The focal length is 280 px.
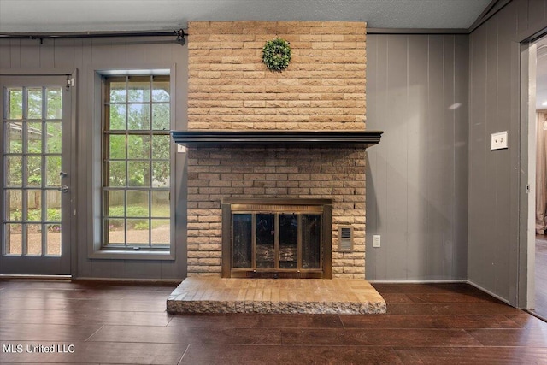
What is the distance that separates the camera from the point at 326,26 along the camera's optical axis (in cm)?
269

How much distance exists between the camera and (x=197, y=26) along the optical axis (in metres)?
2.73

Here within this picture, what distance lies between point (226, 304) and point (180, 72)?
7.25 feet

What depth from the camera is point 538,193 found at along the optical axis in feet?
17.0

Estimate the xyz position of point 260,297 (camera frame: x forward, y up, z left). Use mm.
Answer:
(2236, -917, 105)

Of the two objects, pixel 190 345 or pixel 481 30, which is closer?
pixel 190 345

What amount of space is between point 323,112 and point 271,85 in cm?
56

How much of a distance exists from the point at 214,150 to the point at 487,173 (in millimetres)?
2529

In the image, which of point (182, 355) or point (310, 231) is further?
point (310, 231)

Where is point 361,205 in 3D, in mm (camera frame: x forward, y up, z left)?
(2703, -222, -850)

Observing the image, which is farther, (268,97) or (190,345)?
(268,97)

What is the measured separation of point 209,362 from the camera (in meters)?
1.58

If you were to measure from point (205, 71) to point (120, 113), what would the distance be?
1060mm

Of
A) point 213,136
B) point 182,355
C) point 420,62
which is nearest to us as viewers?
point 182,355

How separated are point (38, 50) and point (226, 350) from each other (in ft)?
11.2

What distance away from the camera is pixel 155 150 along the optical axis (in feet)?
9.73

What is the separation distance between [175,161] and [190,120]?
44cm

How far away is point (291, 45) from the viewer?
271cm

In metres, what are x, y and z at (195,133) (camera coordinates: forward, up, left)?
(2.34, 0.40, 0.65)

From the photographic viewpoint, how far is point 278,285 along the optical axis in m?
2.50

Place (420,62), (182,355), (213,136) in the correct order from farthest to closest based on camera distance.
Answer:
(420,62), (213,136), (182,355)

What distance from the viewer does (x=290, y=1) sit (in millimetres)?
2541

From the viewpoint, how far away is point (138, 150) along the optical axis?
2984mm
